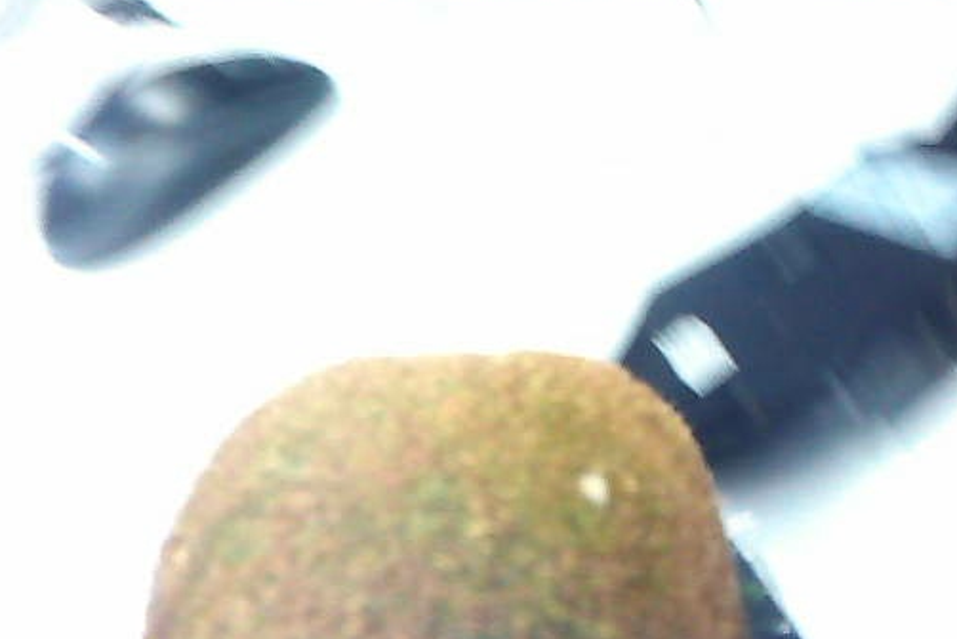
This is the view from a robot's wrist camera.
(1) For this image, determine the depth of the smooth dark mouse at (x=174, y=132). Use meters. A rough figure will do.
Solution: 0.29 m or so.
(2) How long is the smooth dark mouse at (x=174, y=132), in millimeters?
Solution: I make the smooth dark mouse at (x=174, y=132) about 96 mm.
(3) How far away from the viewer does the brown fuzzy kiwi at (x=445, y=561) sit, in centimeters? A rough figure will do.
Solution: The camera is 6 cm from the brown fuzzy kiwi at (x=445, y=561).
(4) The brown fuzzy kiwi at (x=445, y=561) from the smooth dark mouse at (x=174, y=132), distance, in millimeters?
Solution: Roughly 271 mm.
